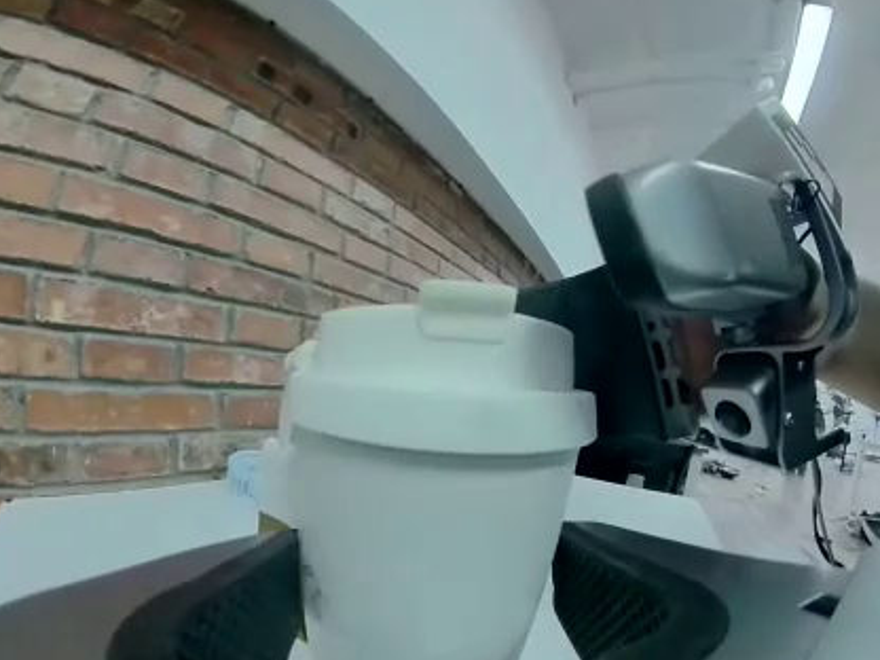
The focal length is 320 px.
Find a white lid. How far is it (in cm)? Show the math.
Location: (449, 373)
Edge pixels: (440, 282), (440, 451)
Size in pixels = 451 - 282 = 169 px
True size ≈ 3.0 cm
Depth = focal length × true size / size in pixels = 320 × 3.0 / 169 = 5.7 cm
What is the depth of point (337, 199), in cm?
50.6
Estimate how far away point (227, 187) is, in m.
0.354
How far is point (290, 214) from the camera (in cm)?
43.9
